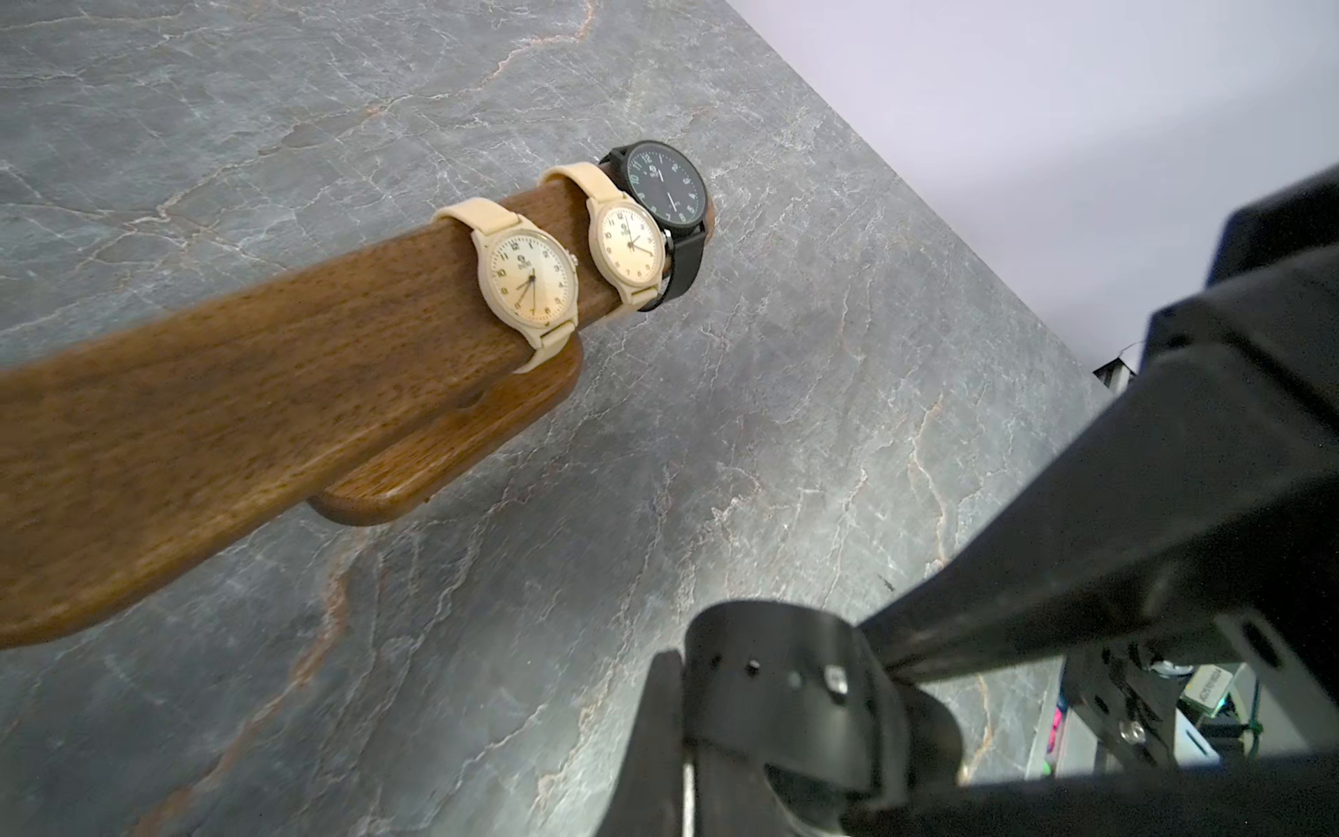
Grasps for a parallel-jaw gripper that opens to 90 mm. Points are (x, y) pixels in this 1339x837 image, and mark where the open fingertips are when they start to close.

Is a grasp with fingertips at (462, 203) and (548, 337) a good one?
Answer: No

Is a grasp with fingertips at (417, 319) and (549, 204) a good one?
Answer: Yes

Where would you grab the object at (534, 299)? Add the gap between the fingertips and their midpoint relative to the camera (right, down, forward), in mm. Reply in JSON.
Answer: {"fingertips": [[483, 333], [554, 232]], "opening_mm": 47, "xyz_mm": [-51, -42, 156]}

